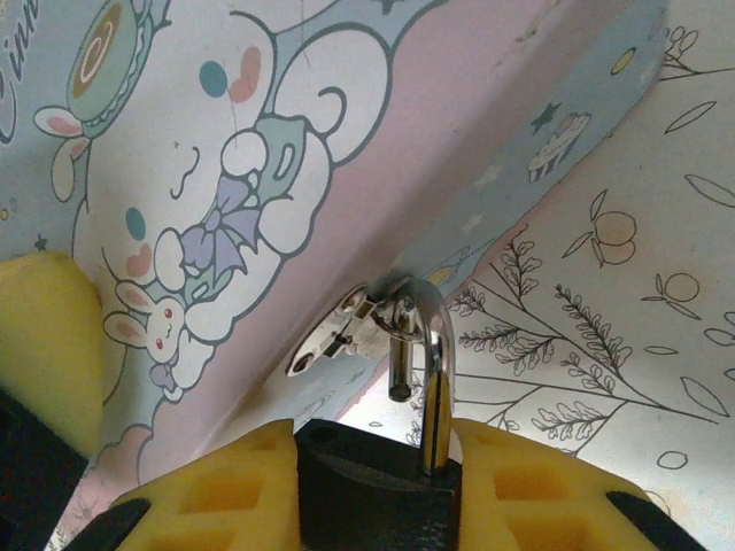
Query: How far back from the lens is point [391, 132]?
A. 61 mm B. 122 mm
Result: A
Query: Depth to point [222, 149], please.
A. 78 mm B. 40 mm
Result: A
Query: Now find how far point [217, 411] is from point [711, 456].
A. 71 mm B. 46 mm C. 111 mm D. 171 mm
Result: C
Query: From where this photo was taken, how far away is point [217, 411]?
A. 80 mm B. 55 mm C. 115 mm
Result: A
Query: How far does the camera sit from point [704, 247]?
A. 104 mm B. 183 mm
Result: A
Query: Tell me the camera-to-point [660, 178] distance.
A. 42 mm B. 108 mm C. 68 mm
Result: B
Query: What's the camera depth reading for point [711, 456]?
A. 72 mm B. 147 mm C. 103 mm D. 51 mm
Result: C
